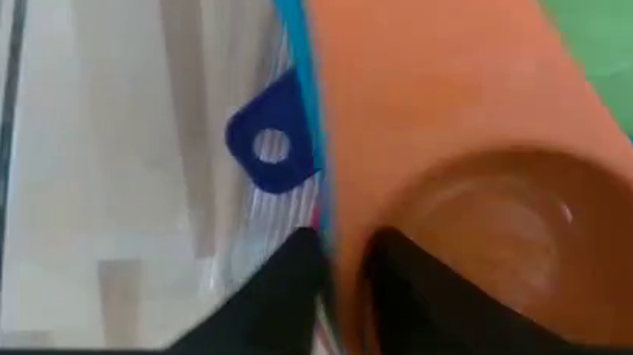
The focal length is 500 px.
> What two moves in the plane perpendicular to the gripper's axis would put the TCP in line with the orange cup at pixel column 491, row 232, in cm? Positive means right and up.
[3.3, 0.2]
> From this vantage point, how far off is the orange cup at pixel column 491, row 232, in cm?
11.2
